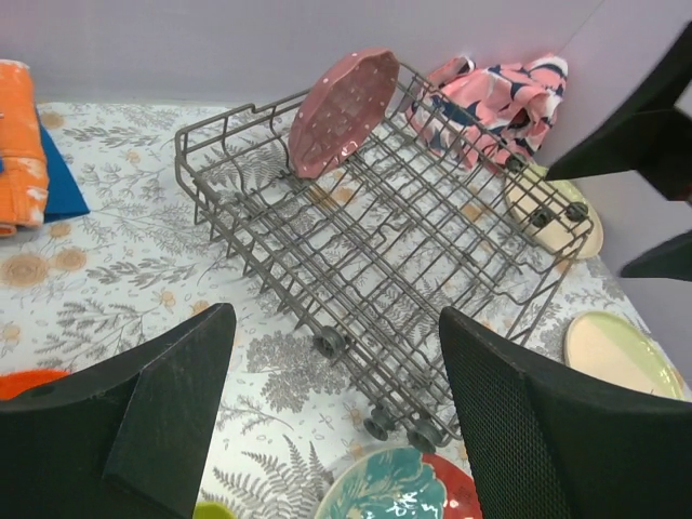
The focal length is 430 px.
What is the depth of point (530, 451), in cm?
7.8
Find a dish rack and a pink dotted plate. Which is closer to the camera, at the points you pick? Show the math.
Dish rack: pixel (402, 235), depth ≈ 61.9 cm
Pink dotted plate: pixel (344, 105), depth ≈ 53.8 cm
Compare the depths: 53.8 < 61.9
Closer to the camera: pink dotted plate
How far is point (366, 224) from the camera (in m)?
0.61
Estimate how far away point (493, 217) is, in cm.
71.2
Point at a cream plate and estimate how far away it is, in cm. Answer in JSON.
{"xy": [607, 348], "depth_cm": 64.0}
